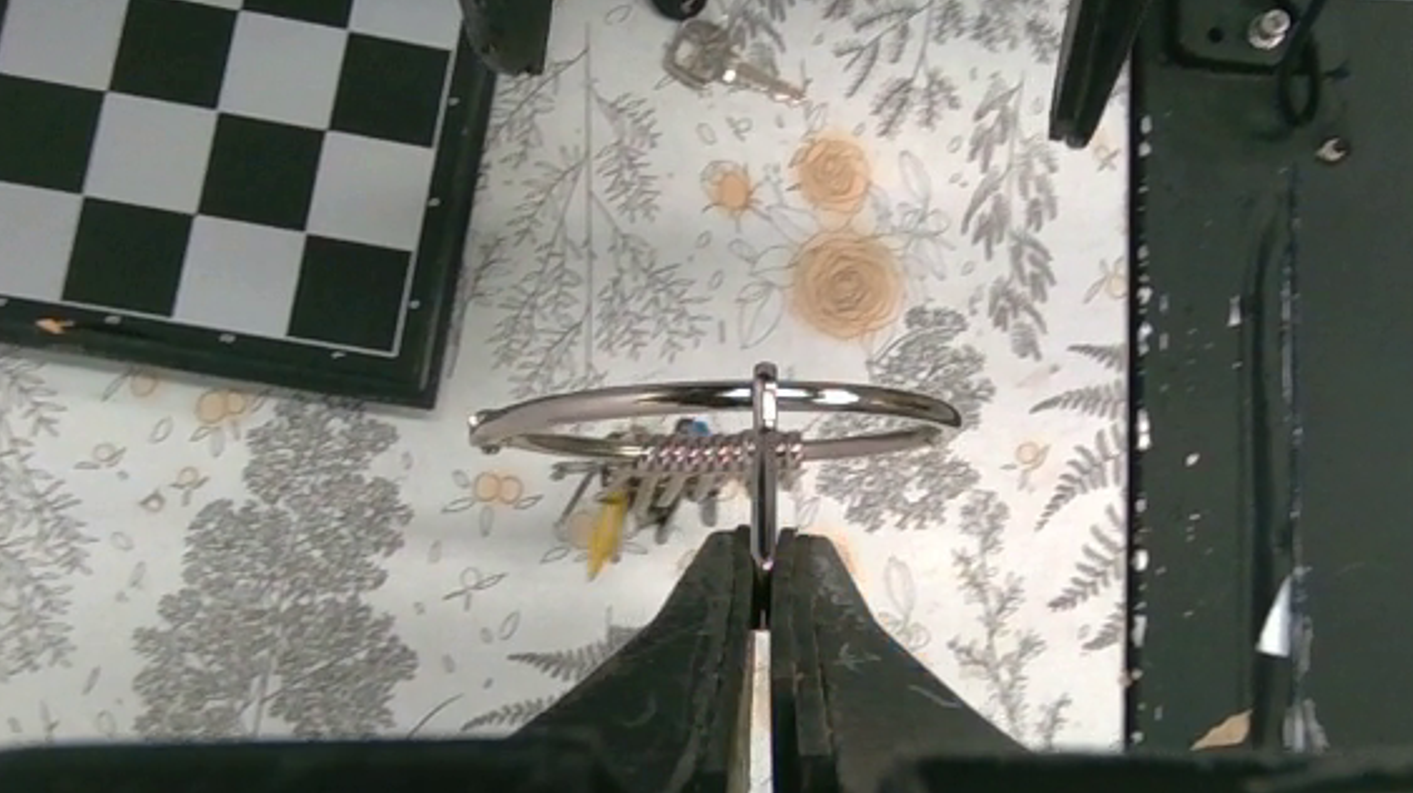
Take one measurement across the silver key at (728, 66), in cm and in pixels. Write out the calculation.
Actual size ≈ 5.2 cm
Opposite edges: (674, 40), (800, 102)
Size in the image = √((800 − 674)² + (102 − 40)²) = 140 px
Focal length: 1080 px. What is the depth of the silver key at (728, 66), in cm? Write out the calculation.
Distance from the camera = focal length × actual size ÷ size in the image = 1080 × 5.2 ÷ 140 = 40.1 cm
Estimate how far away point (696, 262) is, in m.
0.390
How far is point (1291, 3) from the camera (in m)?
0.418
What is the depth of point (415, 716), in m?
0.362
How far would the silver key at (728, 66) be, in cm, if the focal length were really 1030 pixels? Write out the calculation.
Distance from the camera = focal length × actual size ÷ size in the image = 1030 × 5.2 ÷ 140 = 38.3 cm
